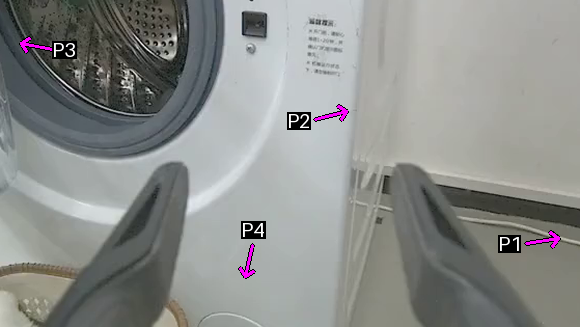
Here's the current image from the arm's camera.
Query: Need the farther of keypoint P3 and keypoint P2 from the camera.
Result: keypoint P3
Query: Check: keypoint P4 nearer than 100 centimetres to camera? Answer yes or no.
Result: yes
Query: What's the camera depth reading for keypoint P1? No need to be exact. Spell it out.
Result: ninety-six centimetres
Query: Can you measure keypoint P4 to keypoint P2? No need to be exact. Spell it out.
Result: twenty-three centimetres
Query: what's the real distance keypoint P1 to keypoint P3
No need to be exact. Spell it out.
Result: ninety-five centimetres
